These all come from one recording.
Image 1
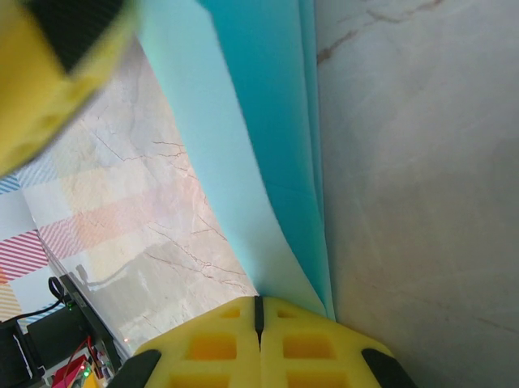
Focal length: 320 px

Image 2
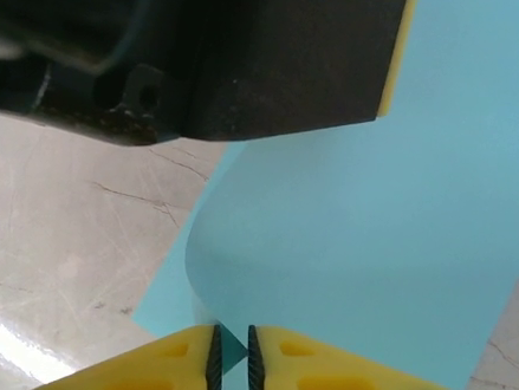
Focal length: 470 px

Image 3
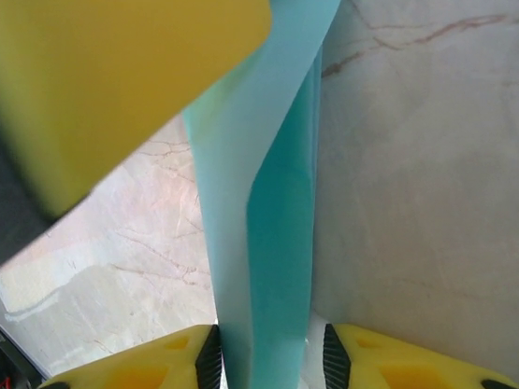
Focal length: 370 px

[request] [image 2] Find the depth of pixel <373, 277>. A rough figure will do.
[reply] From the lens, pixel <373, 277> is about 0.15 m away.
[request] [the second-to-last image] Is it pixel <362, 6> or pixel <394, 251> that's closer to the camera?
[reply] Measured from the camera, the closer of pixel <362, 6> and pixel <394, 251> is pixel <362, 6>.
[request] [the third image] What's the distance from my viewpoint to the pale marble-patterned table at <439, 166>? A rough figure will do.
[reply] From the look of it, the pale marble-patterned table at <439, 166> is 0.07 m from the camera.
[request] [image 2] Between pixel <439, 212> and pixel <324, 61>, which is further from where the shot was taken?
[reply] Looking at pixel <324, 61> and pixel <439, 212>, the one further back is pixel <439, 212>.
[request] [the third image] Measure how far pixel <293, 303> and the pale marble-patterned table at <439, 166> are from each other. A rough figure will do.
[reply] Measured point to point, pixel <293, 303> and the pale marble-patterned table at <439, 166> are 0.05 m apart.
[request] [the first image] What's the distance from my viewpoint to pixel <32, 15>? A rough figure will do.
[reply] The camera is separated from pixel <32, 15> by 0.06 m.
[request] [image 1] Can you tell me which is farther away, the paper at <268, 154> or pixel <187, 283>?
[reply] Of the paper at <268, 154> and pixel <187, 283>, the one farther from the camera is pixel <187, 283>.
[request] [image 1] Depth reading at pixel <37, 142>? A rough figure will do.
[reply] From the lens, pixel <37, 142> is about 0.08 m away.
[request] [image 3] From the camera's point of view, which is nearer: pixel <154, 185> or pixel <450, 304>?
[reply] Of pixel <154, 185> and pixel <450, 304>, nearest the camera position is pixel <450, 304>.
